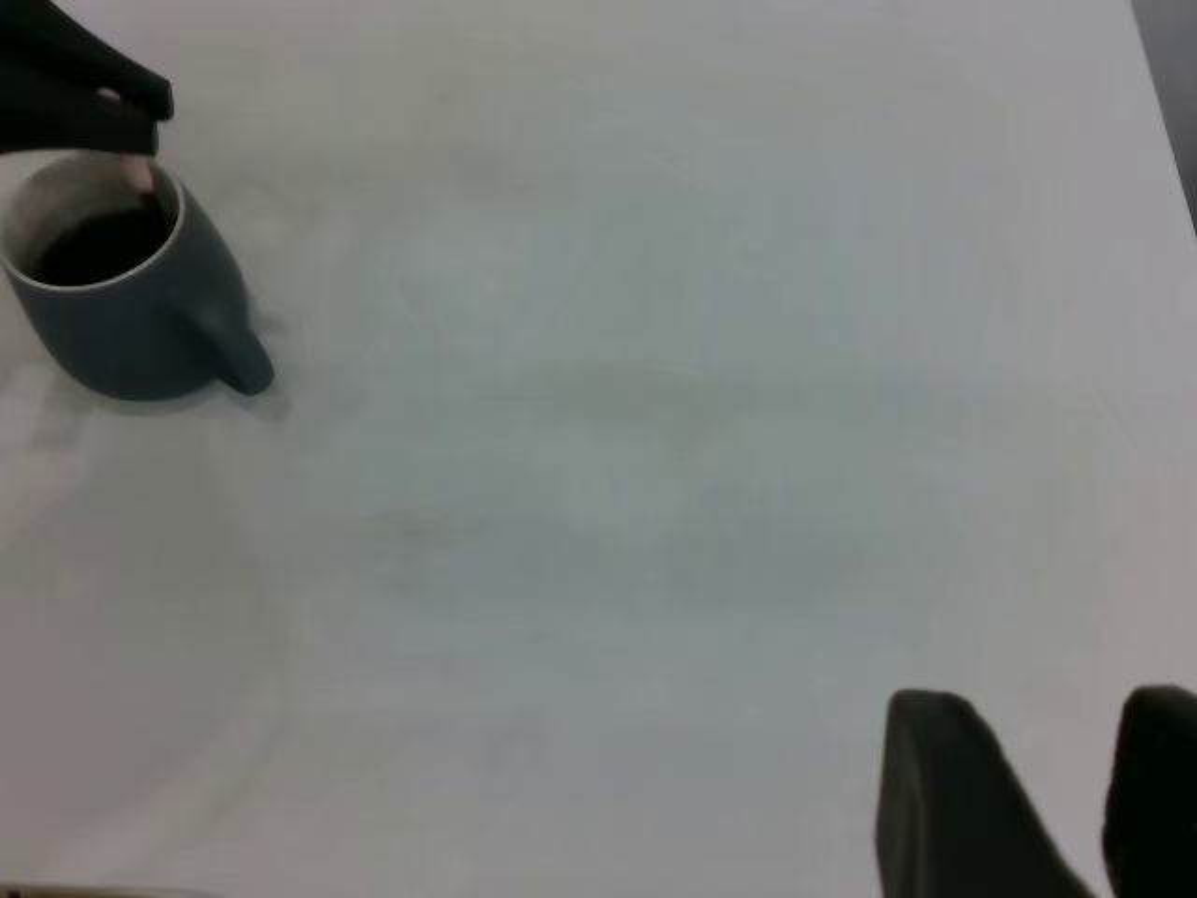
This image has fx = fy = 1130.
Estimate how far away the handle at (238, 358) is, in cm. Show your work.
Actual size ~ 5.3 cm
Edge pixels: (202, 297), (259, 392)
Apparent size = sqrt((259 - 202)**2 + (392 - 297)**2) = 111 px
Distance from the camera = focal length * actual size / apparent size = 1130 * 5.3 / 111 = 54.0 cm
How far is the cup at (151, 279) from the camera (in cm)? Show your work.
Actual size ~ 9.0 cm
Edge pixels: (39, 336), (223, 244)
Apparent size = sqrt((223 - 39)**2 + (336 - 244)**2) = 206 px
Distance from the camera = focal length * actual size / apparent size = 1130 * 9.0 / 206 = 49.4 cm
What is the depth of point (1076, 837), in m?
0.46
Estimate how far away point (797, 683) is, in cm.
48.9
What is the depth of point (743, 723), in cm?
48.0
